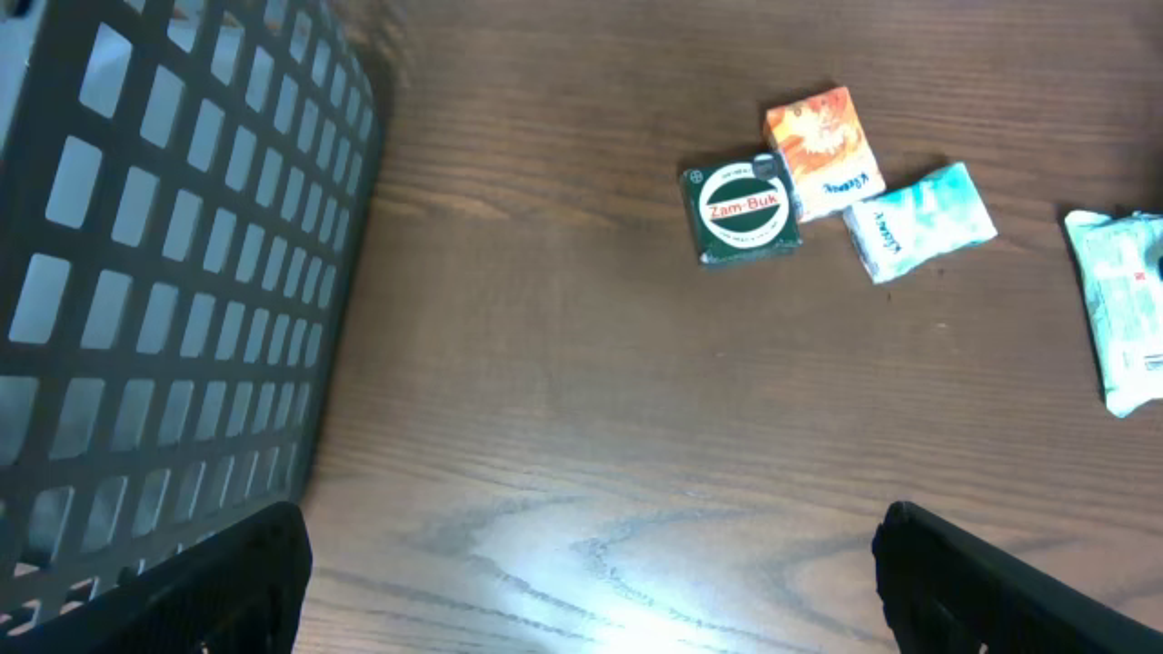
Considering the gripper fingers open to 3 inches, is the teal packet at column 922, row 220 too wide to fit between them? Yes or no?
No
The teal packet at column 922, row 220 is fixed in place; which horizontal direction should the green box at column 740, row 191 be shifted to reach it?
Right
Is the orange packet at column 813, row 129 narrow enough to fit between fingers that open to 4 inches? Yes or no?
Yes
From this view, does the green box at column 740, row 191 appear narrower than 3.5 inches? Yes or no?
Yes
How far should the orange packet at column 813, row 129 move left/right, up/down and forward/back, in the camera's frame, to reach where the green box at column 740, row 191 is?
1.8 inches to the left, 1.5 inches down, 0.0 inches forward
